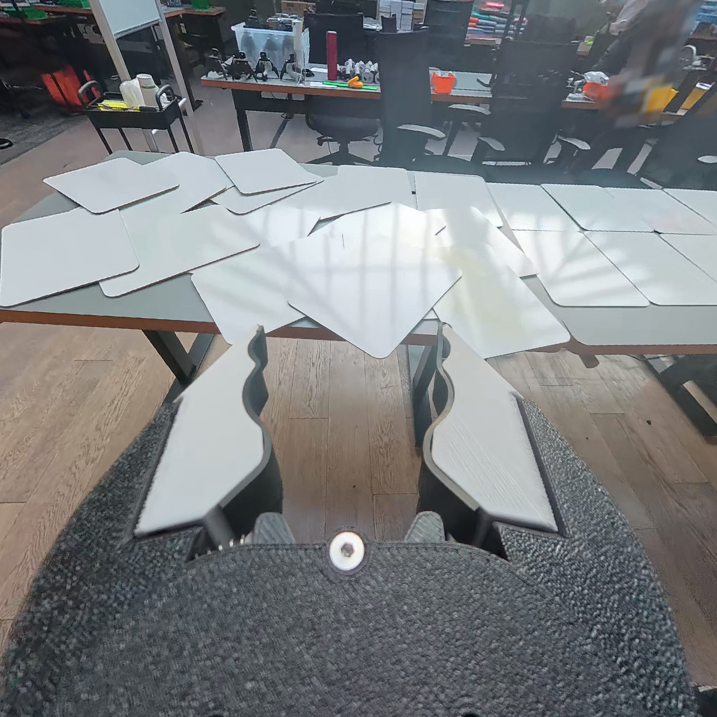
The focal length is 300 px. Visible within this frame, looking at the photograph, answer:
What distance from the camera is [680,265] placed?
2.589 feet

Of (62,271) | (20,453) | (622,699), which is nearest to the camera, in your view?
(622,699)

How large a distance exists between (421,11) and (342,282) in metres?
5.794

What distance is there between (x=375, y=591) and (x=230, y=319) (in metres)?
0.558

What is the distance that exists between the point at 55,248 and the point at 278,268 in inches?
18.76

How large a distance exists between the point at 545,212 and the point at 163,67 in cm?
482.3

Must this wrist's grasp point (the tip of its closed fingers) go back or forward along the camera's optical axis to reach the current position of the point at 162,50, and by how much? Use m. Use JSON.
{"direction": "forward", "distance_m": 3.200}

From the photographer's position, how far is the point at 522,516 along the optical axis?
0.201 ft

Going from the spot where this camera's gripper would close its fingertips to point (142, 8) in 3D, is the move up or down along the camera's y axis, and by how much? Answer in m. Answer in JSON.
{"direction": "up", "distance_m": 2.123}

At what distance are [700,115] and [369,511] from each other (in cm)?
275.3

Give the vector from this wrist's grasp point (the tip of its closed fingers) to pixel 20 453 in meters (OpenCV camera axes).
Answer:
(-1.234, 0.360, 0.946)

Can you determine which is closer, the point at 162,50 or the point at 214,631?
the point at 214,631

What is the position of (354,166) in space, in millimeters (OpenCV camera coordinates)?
(-12, -638, 1002)

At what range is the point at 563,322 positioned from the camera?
0.633 meters

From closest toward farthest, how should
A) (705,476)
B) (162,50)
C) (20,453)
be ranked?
1. (20,453)
2. (705,476)
3. (162,50)

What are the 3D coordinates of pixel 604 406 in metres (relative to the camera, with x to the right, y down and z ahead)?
(1.121, 0.219, 1.371)

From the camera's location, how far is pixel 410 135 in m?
1.464

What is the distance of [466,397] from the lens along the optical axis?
0.092m

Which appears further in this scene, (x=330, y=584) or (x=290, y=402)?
(x=290, y=402)

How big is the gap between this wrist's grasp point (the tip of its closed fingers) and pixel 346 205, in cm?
78.8

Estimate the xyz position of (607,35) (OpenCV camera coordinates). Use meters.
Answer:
(1.947, -2.528, 2.353)

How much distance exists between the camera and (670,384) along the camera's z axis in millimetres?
1429

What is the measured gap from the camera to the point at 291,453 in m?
1.158

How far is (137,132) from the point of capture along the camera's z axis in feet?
10.760

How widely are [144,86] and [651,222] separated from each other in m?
2.218

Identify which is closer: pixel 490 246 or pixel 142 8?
pixel 490 246

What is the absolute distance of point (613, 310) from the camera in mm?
665
